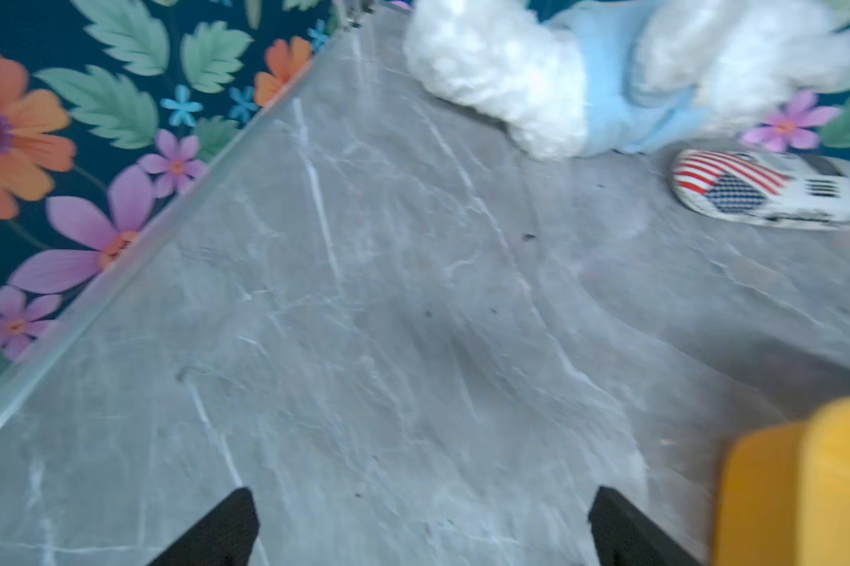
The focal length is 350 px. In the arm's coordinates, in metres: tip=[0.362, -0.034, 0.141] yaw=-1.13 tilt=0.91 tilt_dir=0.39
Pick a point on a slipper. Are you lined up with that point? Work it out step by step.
Slipper: at (776, 187)
Going straight down, the gripper lands at: (417, 493)
Gap right in the picture: about 0.279 m
Gap up in the picture: about 0.201 m
Picture right, in the arm's axes = (cos(yaw), sin(yaw)) = (cos(-1.13), sin(-1.13)) = (0.427, -0.904)
Picture up, in the arm's axes = (-sin(yaw), cos(yaw)) = (0.904, 0.427)
Move = gap right * picture right + gap up * picture up = 0.279 * (0.427, -0.904) + 0.201 * (0.904, 0.427) = (0.301, -0.166) m
Target = tip + move = (0.362, -0.034) + (0.301, -0.166) = (0.663, -0.200) m
Distance to move = sqrt(0.301^2 + (-0.166)^2) = 0.344 m
Lined up (within 0.02 m)? 0.344 >= 0.02, so no
